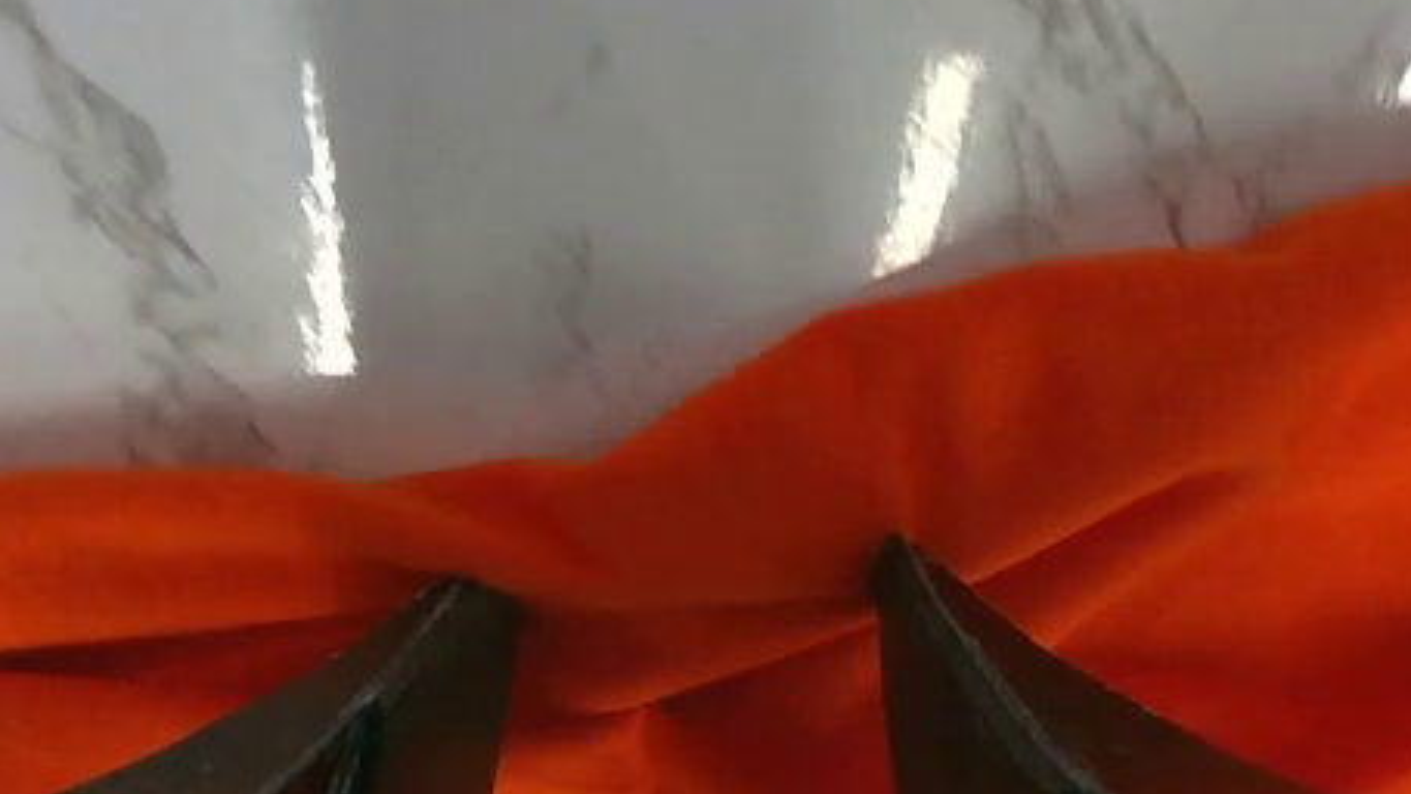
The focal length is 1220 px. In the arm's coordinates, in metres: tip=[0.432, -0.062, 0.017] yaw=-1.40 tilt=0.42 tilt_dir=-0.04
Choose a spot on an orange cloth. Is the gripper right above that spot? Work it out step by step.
Orange cloth: pixel (1322, 482)
Going straight down, the gripper lands at: (689, 578)
Error right in the image ≈ 0.075 m
Error up in the image ≈ 0.012 m
Image right, in the arm's axes = (cos(yaw), sin(yaw)) = (cos(-1.40), sin(-1.40)) = (0.170, -0.985)
Image up, in the arm's axes = (-sin(yaw), cos(yaw)) = (0.985, 0.170)
Move = error right × image right + error up × image up = 0.075 × (0.170, -0.985) + 0.012 × (0.985, 0.170) = (0.025, -0.072) m
New position = tip + move = (0.432, -0.062) + (0.025, -0.072) = (0.457, -0.134) m
Distance to move = √(0.025² + (-0.072)²) = 0.076 m
Lined up (within 0.02 m)? 0.076 ≥ 0.02, so no
